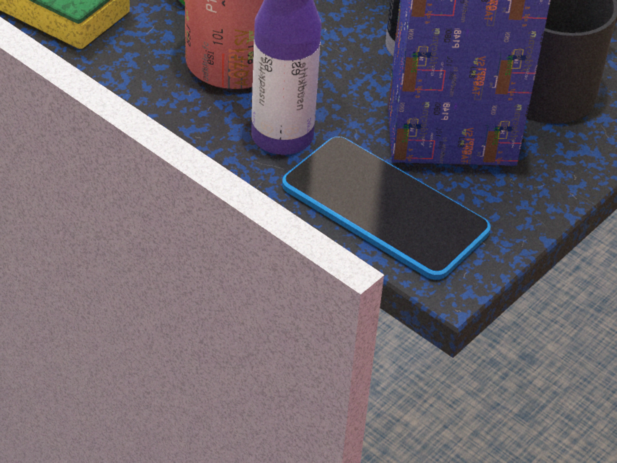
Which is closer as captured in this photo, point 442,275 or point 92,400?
point 442,275

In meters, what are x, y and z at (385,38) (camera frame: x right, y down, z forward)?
(0.062, -0.156, 1.227)

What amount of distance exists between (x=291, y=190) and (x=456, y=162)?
128mm

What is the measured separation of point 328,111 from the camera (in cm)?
116.1

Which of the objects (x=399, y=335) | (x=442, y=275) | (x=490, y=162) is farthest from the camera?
(x=399, y=335)

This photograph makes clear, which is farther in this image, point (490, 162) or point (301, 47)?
point (490, 162)

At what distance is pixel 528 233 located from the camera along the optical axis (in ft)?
3.546

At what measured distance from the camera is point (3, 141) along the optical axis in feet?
3.380

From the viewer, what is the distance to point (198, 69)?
1.166 m

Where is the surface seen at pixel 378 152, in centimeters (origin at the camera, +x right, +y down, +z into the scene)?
(5.2, -5.9, 113.2)

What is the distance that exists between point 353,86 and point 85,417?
1.090 feet

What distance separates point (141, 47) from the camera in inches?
47.40

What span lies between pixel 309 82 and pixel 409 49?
0.081m

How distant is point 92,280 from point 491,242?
281 millimetres

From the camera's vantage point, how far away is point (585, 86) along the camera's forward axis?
1.146m

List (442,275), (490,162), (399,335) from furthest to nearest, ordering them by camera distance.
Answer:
(399,335) > (490,162) > (442,275)

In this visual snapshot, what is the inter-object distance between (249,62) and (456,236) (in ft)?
0.709

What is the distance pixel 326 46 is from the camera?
1.216m

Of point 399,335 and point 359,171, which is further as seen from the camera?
point 399,335

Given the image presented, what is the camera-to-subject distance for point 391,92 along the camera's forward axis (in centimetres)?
114.2

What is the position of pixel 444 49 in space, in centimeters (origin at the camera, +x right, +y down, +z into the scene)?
(9.4, -12.6, 104.8)

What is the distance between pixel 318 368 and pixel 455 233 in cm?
20.5

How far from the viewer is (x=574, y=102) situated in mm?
1153
